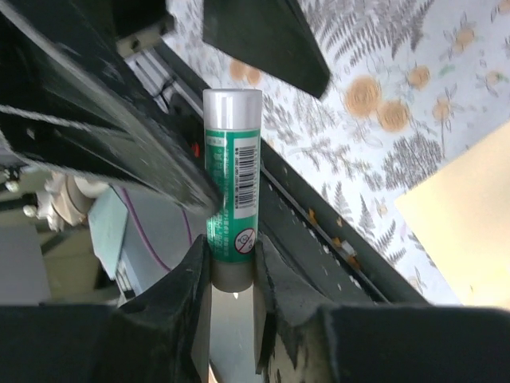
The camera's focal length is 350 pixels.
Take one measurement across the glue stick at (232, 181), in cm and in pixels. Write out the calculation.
Real span ≈ 7.4 cm
Endpoints: (232, 89), (232, 292)
Apparent span = 292 - 89 = 203 px
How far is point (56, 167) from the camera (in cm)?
12.6
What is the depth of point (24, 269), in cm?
237.1
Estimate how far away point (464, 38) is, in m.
0.280
